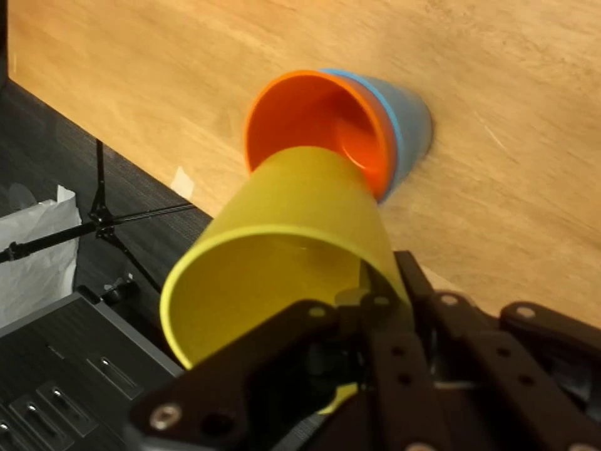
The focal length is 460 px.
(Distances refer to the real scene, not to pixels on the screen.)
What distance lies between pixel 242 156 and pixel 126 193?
1.33 meters

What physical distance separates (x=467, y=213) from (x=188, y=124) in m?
0.23

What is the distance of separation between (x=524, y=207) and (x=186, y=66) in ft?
0.88

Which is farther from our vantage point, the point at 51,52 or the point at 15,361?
the point at 15,361

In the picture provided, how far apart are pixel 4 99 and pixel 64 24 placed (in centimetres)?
163.0

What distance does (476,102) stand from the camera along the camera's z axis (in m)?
0.27

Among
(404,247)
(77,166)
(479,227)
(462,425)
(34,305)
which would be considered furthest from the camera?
(34,305)

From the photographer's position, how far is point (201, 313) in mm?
162

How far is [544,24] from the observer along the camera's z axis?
0.788 ft

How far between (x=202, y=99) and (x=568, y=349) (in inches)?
12.81

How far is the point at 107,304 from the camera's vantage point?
164.9cm

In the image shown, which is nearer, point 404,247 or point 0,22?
point 404,247

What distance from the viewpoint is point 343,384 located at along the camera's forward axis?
0.13 meters

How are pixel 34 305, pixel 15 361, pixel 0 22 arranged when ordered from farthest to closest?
pixel 34 305
pixel 15 361
pixel 0 22

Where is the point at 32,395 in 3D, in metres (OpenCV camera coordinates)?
(-0.734, 0.467, 1.260)

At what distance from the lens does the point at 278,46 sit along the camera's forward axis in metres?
0.32

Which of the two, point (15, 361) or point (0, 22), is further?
point (15, 361)

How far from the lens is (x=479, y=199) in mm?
285

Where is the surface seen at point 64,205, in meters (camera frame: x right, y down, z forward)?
(-0.869, -0.072, 1.693)

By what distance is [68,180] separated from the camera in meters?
1.71

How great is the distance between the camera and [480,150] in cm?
27.6

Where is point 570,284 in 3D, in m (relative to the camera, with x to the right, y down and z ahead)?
(0.162, 0.035, 0.274)

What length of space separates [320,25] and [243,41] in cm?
6.3
